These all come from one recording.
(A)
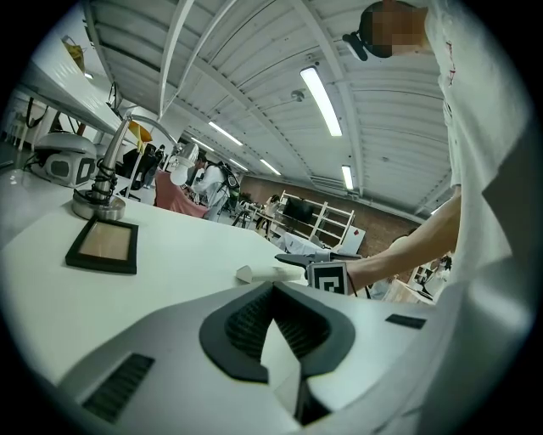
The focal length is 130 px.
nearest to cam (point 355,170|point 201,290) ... Point 201,290.
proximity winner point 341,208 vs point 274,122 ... Point 274,122.
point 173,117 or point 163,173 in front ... Point 163,173.
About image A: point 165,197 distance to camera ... 1.17 m.
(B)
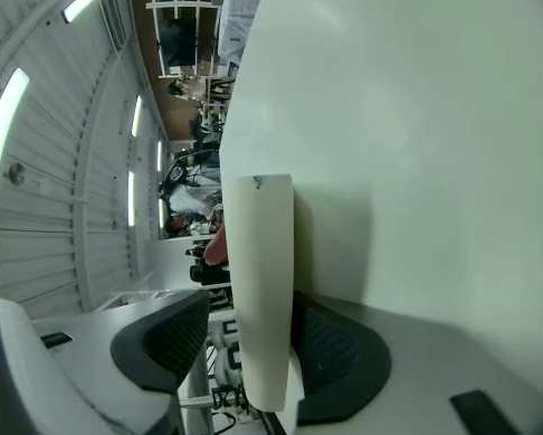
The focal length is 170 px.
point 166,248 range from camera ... 4.50 m.
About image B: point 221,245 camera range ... 1.44 m.
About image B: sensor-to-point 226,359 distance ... 0.80 m.
